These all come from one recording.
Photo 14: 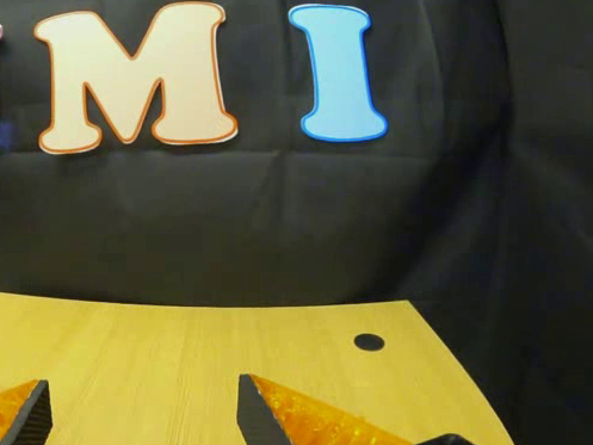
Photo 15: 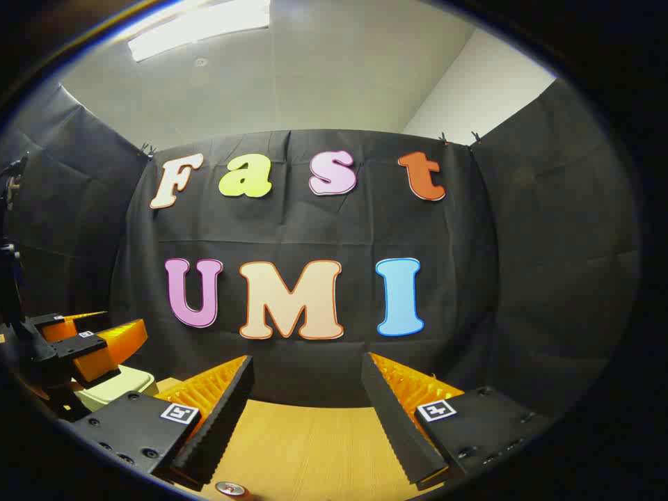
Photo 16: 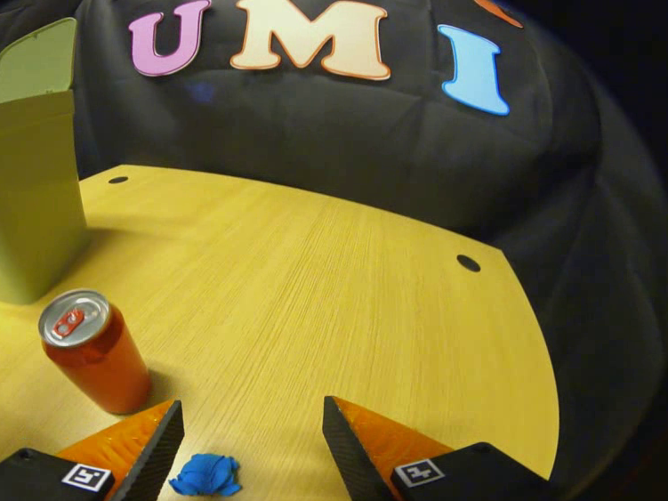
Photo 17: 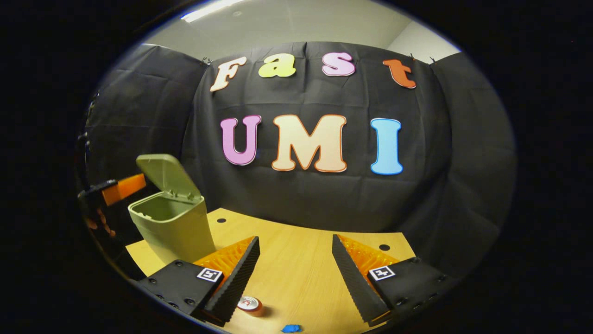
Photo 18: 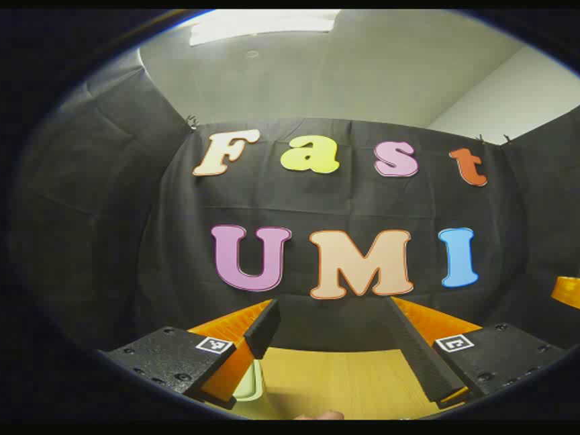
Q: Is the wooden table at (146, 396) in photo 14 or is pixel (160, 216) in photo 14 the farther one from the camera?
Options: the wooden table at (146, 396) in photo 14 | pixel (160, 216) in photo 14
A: pixel (160, 216) in photo 14
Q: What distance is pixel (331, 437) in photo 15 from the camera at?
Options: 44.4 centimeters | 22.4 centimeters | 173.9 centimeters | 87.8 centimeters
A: 44.4 centimeters
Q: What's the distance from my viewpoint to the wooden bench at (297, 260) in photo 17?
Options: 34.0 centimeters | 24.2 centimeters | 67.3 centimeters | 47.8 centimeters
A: 47.8 centimeters
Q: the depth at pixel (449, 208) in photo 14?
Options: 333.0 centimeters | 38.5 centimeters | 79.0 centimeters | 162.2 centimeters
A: 79.0 centimeters
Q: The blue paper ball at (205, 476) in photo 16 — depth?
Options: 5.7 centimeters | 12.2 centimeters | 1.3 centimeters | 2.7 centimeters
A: 12.2 centimeters
